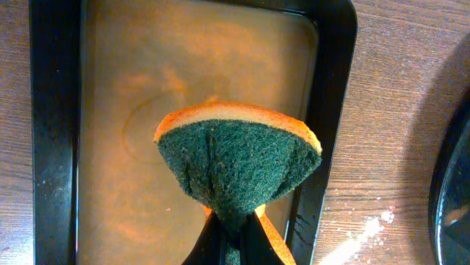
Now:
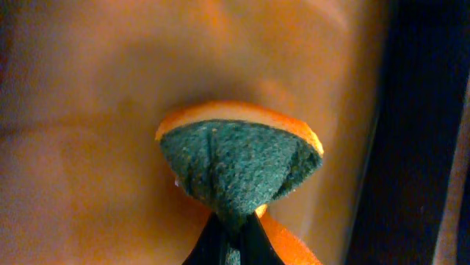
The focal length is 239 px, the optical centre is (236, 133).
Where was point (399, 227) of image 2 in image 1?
[310, 199]
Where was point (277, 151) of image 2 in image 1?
moved
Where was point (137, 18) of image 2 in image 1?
[137, 100]
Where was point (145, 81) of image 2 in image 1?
[147, 129]
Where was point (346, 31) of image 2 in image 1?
[274, 65]
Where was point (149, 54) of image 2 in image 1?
[146, 116]
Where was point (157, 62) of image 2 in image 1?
[151, 119]
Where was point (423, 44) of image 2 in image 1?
[329, 68]
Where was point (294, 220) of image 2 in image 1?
hidden
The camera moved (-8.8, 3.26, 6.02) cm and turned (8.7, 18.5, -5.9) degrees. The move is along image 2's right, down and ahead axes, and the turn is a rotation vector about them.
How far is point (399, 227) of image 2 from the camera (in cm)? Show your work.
Match in image 1: (310, 199)
Lens distortion: small
Corrected for the turn = (310, 199) rotated by (-8.7, -18.5, 5.9) degrees = (223, 240)
Parallax in x = 223 - 399 = -176 px
Pixels from centre = 223 - 236 = -13 px
Depth = (focal length * move right - pixels from centre * move ahead) / parallax = (239 * (-8.8) - (-13) * 6.02) / (-176) = (-2103.2 - (-78.26)) / (-176) = -2024.94 / (-176) = 11.5 cm
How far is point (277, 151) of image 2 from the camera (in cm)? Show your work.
Match in image 1: it moved, so can't triangulate
Estimated depth ~ 7.6 cm
